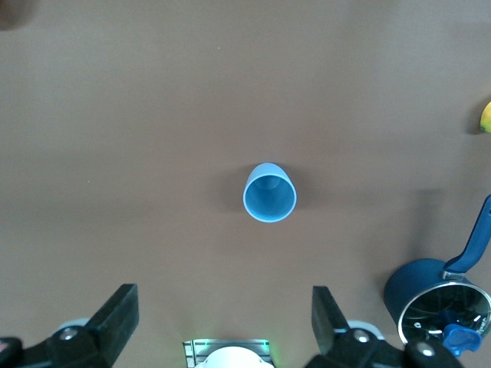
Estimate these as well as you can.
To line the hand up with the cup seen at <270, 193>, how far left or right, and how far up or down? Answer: Right by 5.5cm and up by 0.3cm.
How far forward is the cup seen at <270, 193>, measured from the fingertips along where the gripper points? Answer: Approx. 36.6cm.
